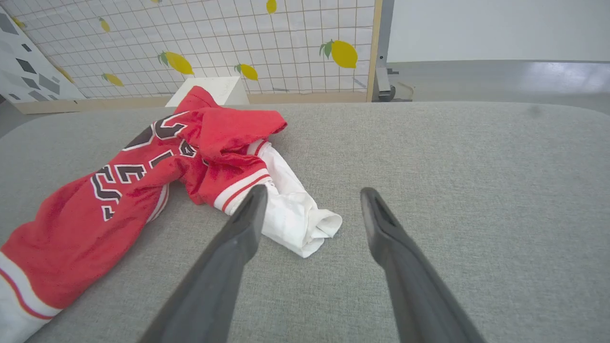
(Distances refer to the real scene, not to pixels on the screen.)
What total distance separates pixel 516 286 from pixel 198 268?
222mm

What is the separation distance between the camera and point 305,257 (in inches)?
7.57

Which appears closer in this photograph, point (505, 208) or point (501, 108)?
point (505, 208)

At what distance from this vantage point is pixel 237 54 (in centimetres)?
78.6

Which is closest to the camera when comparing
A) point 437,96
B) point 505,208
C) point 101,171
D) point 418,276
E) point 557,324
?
point 418,276

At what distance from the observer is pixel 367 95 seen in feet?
2.73

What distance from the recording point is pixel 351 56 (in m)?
0.74

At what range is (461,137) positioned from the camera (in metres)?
0.27

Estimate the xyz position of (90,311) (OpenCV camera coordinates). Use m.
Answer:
(-0.181, 0.118, 0.190)

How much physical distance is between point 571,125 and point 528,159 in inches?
4.21

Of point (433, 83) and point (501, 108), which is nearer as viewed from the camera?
point (501, 108)

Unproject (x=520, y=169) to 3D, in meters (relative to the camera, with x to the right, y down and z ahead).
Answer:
(0.221, -0.002, 0.236)

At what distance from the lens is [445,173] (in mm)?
238

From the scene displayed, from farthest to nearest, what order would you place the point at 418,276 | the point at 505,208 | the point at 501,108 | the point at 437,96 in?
the point at 437,96
the point at 501,108
the point at 505,208
the point at 418,276

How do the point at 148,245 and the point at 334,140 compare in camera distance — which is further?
the point at 334,140

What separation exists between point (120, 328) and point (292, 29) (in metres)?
0.76

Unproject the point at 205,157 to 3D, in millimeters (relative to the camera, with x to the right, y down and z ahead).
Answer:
(-97, -13, 229)

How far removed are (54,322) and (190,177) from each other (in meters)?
0.17

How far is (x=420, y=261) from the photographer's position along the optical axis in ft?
0.24

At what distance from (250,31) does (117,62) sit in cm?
55.9

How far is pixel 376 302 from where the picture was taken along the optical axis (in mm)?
172

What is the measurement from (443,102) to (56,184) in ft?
1.74

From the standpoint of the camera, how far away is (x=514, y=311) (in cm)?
16.0
